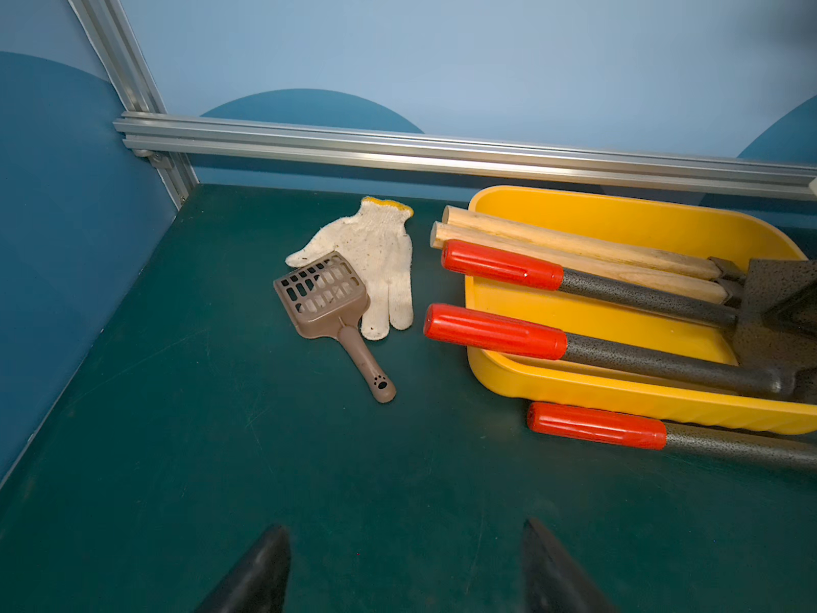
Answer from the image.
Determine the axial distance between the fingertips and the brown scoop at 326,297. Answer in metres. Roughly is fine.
0.27 m from the fingertips.
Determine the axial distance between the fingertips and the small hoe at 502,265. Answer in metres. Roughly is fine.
0.23 m from the fingertips.
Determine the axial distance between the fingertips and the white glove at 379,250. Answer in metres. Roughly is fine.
0.36 m from the fingertips.
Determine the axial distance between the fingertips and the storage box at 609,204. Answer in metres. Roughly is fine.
0.36 m from the fingertips.
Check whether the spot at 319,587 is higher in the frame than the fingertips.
No.
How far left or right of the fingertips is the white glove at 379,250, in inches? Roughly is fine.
Roughly 1 in left for the white glove at 379,250.
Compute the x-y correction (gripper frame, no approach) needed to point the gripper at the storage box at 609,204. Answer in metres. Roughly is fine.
In the tool frame, pointing the fingers straight at the storage box at 609,204 calls for a shift of 0.24 m right and 0.03 m up.
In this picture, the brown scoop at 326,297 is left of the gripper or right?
Should be left.
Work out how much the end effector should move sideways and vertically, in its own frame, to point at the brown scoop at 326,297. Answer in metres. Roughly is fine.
To center the brown scoop at 326,297 on the tool axis, the gripper moves 0.08 m left and 0.04 m down.
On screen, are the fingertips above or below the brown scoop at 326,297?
The fingertips appear below the brown scoop at 326,297 in the photo.
